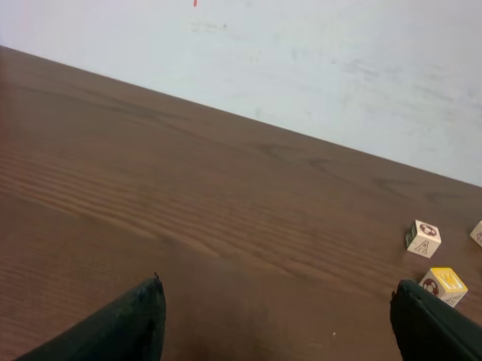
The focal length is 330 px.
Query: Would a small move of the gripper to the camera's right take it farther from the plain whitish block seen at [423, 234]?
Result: no
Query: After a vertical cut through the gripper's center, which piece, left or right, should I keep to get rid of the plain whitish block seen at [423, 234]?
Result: left
